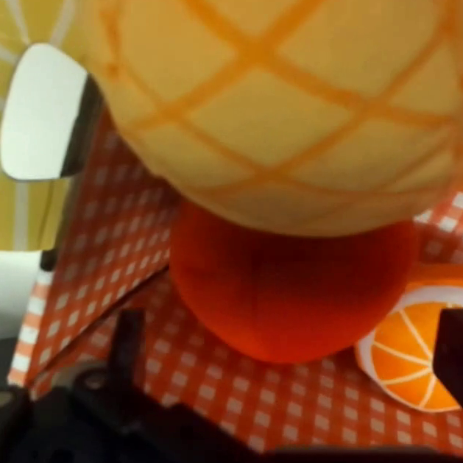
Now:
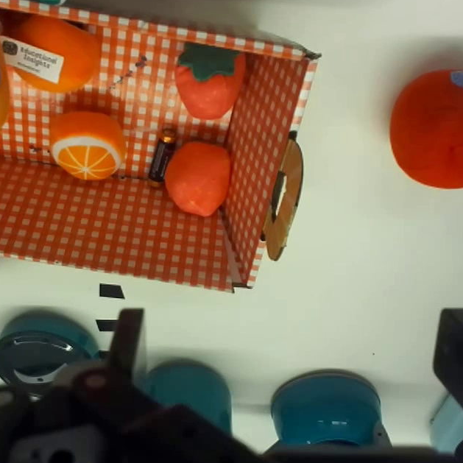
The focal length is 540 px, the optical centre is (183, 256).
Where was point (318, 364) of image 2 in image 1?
out of view
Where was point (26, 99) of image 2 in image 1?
hidden
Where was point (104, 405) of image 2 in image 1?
on the gripper
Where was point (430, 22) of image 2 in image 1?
out of view
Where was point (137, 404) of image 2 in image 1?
on the gripper
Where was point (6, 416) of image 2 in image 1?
on the gripper
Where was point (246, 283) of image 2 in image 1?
out of view
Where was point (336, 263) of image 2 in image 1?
out of view
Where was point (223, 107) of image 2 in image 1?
out of view
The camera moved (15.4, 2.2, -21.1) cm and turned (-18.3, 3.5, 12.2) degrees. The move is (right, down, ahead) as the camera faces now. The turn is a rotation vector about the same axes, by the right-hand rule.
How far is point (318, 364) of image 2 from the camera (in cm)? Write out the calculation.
In image 1: out of view, so can't triangulate
Estimated depth ≈ 60.4 cm
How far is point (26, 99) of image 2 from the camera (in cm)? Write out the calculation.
In image 1: hidden, so can't triangulate
Estimated depth ≈ 41.3 cm
